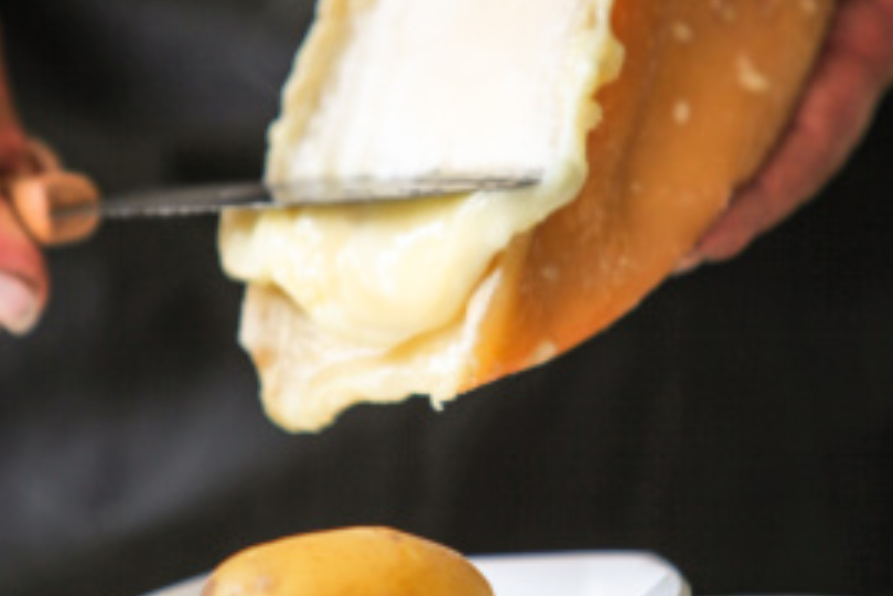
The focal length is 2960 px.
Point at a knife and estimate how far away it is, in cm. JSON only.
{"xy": [90, 203], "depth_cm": 93.0}
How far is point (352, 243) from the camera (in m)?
0.84
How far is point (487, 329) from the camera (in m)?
0.81
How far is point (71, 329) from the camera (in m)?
1.09
